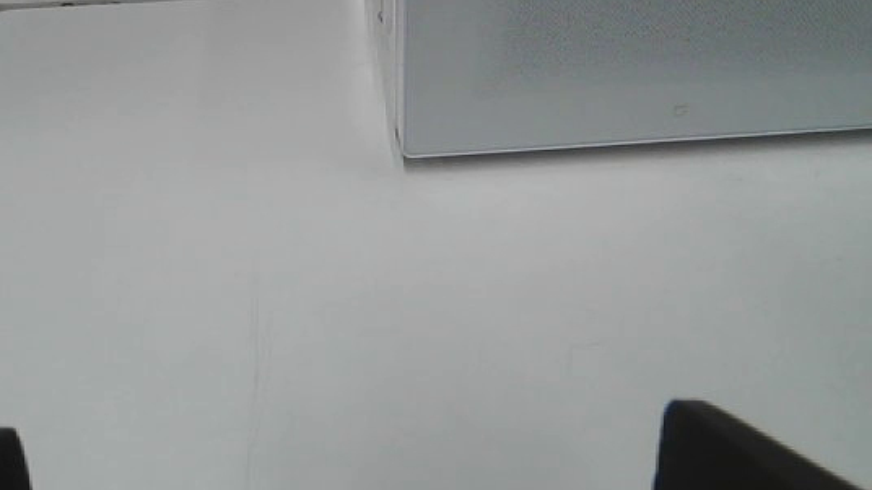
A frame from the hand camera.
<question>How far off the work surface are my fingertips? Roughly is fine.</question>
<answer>The fingertips are 249 mm off the work surface.</answer>
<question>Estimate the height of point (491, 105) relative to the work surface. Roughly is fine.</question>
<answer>Relative to the work surface, the height of point (491, 105) is 52 mm.</answer>
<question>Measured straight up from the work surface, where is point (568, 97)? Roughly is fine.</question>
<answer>Point (568, 97) is 54 mm above the work surface.</answer>
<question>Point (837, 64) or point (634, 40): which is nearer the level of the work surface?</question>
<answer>Of point (837, 64) and point (634, 40), point (837, 64) is lower.</answer>
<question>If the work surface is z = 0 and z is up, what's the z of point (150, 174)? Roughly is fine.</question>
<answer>Measured up from the work surface, point (150, 174) is at 0 mm.</answer>
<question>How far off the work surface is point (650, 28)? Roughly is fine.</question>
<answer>Relative to the work surface, the height of point (650, 28) is 98 mm.</answer>
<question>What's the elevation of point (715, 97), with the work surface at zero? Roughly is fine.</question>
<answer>Relative to the work surface, the height of point (715, 97) is 45 mm.</answer>
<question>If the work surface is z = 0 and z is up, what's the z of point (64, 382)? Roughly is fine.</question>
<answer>Relative to the work surface, the height of point (64, 382) is 0 mm.</answer>
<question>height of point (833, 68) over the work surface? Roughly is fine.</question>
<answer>Relative to the work surface, the height of point (833, 68) is 60 mm.</answer>
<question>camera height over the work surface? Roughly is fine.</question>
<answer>The lens's height over the work surface is 360 mm.</answer>
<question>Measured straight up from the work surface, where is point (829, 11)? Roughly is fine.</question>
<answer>Relative to the work surface, the height of point (829, 11) is 101 mm.</answer>
